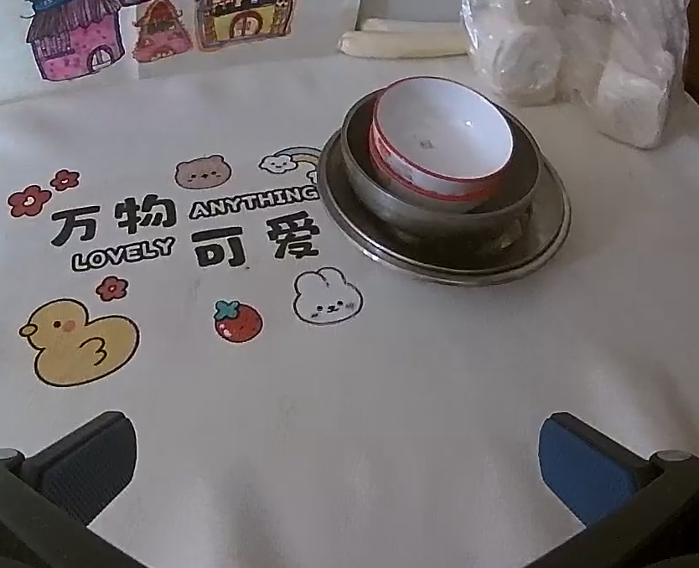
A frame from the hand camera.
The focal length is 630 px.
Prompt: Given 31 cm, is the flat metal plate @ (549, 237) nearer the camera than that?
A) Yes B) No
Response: B

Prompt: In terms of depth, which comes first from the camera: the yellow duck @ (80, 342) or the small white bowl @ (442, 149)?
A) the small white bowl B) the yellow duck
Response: B

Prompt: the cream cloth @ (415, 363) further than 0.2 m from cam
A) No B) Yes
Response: B

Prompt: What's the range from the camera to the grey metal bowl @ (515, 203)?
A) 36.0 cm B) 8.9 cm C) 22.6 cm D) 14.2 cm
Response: A

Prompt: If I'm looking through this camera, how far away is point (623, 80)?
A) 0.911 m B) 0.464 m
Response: B

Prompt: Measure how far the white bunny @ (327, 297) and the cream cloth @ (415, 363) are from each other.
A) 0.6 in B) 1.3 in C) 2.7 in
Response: C

